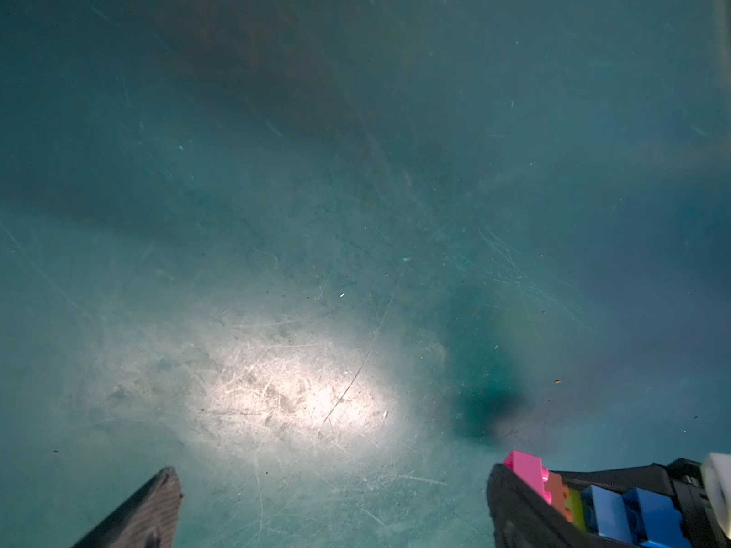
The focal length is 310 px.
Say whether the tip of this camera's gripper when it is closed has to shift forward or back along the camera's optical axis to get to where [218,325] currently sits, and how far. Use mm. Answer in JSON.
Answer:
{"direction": "forward", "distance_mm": 64}

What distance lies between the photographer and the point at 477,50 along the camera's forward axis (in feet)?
0.56

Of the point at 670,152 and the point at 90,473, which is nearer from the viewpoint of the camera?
the point at 90,473

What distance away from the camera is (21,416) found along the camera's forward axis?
0.430 ft

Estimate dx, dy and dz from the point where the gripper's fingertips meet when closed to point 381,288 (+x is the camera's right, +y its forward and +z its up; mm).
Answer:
(18, 97, 44)

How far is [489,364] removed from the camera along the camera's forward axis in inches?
9.77

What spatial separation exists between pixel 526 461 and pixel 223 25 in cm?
30.6

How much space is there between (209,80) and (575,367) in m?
0.34

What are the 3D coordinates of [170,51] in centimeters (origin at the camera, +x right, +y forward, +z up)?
(-7.9, 11.9, 8.4)

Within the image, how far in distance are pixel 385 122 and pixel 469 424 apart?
227 millimetres

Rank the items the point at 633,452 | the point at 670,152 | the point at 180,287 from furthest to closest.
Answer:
1. the point at 633,452
2. the point at 670,152
3. the point at 180,287

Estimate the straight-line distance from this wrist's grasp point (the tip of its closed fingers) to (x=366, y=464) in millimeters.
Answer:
160

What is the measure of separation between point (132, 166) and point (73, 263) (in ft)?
0.16

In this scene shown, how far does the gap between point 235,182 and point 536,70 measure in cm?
17.8

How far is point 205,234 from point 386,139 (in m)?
0.10

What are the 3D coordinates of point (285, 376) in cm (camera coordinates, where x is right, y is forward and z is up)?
(-4.9, 18.1, -5.9)

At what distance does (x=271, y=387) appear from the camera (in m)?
0.18

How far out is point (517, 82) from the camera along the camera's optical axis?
0.609ft

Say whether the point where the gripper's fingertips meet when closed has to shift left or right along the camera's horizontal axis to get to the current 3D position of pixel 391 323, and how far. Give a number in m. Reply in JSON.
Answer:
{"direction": "right", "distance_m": 0.025}

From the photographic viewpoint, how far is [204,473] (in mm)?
179

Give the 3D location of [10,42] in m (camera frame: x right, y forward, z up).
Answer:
(-0.127, 0.100, 0.078)

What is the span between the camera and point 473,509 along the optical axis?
304mm

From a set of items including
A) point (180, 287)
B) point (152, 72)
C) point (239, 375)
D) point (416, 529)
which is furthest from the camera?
point (416, 529)

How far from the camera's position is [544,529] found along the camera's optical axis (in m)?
0.07

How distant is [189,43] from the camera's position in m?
0.12

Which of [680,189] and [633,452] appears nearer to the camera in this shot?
[680,189]
